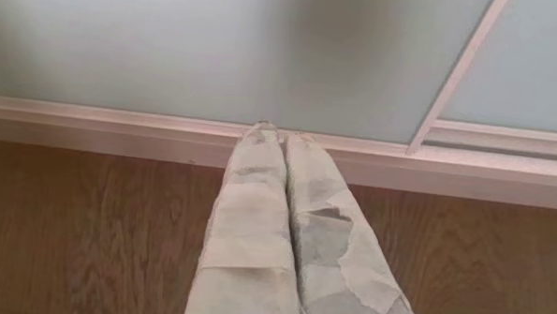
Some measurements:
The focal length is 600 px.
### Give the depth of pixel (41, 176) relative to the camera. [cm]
The estimated depth of pixel (41, 176) from the camera is 73.0 centimetres.

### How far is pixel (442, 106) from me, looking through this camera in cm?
From the lens, pixel (442, 106) is about 65.1 centimetres away.

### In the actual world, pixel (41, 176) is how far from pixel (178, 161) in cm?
The direct distance between pixel (41, 176) and pixel (178, 161) works out to 17.3 centimetres.

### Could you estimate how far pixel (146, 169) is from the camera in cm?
The range from the camera to pixel (146, 169) is 75.1 centimetres.

